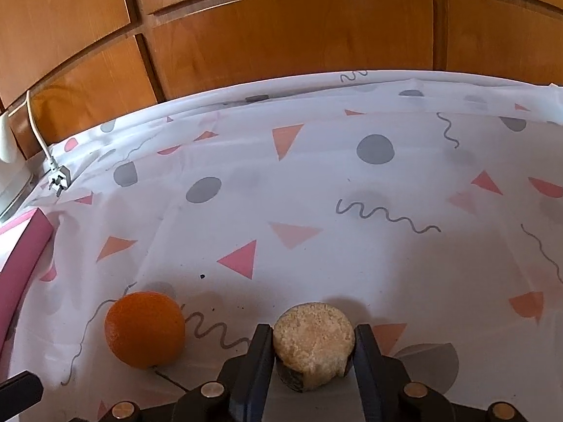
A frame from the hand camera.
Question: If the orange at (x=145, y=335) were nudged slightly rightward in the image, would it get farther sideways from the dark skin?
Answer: no

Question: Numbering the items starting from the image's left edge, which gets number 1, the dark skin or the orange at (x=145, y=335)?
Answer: the orange

